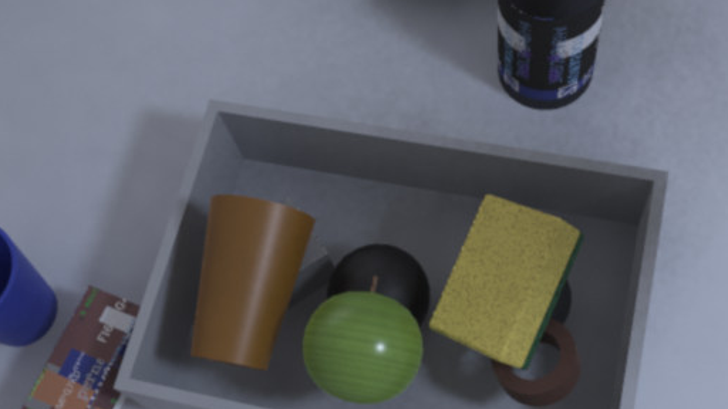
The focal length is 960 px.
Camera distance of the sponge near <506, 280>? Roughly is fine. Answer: 21 in
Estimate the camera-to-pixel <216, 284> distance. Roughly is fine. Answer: 22 in
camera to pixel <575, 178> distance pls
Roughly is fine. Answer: 24 in
